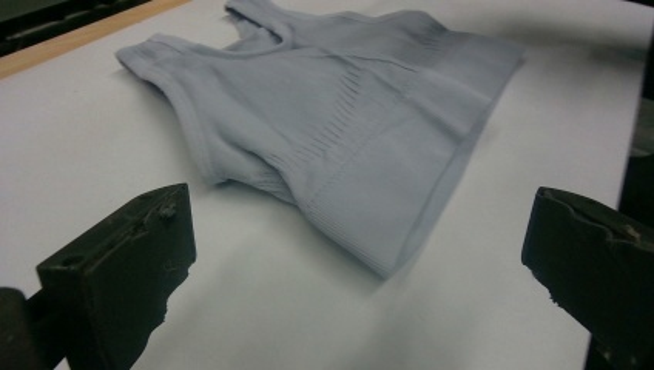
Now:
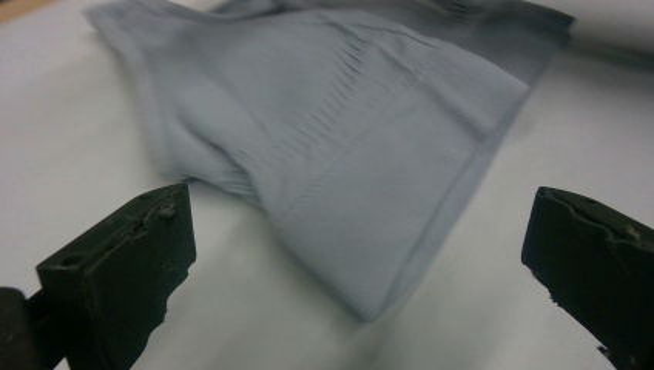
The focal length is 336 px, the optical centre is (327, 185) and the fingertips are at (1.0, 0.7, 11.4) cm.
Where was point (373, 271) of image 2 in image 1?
[385, 240]
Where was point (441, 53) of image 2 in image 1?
[422, 76]
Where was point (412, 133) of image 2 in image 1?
[404, 138]
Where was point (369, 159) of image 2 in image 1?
[373, 159]
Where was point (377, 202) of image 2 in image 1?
[382, 191]
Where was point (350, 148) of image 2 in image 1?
[358, 151]
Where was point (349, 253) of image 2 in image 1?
[365, 228]
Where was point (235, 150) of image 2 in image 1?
[267, 154]
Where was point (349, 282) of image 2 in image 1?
[368, 248]
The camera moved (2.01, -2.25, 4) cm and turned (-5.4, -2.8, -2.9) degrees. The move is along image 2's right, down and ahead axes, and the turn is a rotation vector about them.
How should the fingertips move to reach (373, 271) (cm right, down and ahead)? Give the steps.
Same point in image 1: (385, 240)
Lens distortion: small
Corrected for the turn = (385, 240) rotated by (5.4, 2.8, 2.9) degrees = (399, 212)
Parallax in y = 212 - 271 = -59 px
Pixels from centre = 212 - 185 = 27 px
Depth = (focal length · move down - pixels from centre · move ahead) / parallax = (336 · (-2.25) - 27 · 4) / (-59) = (-756 - 108) / (-59) = -864 / (-59) = 14.6 cm
Right of the camera = (x - centre x) · depth / focal length = (373 - 327) · 14.6 / 336 = 2.0 cm
Down from the camera = (y - centre y) · depth / focal length = (271 - 185) · 14.6 / 336 = 3.7 cm
From the fingertips = (right, down, depth) - fingertips = (2.0, 3.7, 14.6) - (1.0, 0.7, 11.4) = (1.0, 3.0, 3.2) cm
Between the fingers? no
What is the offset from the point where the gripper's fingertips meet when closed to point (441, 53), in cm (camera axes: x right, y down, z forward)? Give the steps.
Same point in image 1: (422, 76)
Lens distortion: small, but the shift is too small to rely on once the turn is undone
Estimated depth ≈ 20.2 cm
Right of the camera = (x - centre x) · depth / focal length = (441 - 327) · 20.2 / 336 = 6.9 cm
Down from the camera = (y - centre y) · depth / focal length = (53 - 185) · 20.2 / 336 = -7.9 cm
From the fingertips = (right, down, depth) - fingertips = (6.9, -7.9, 20.2) - (1.0, 0.7, 11.4) = (5.9, -8.6, 8.8) cm
Between the fingers? no
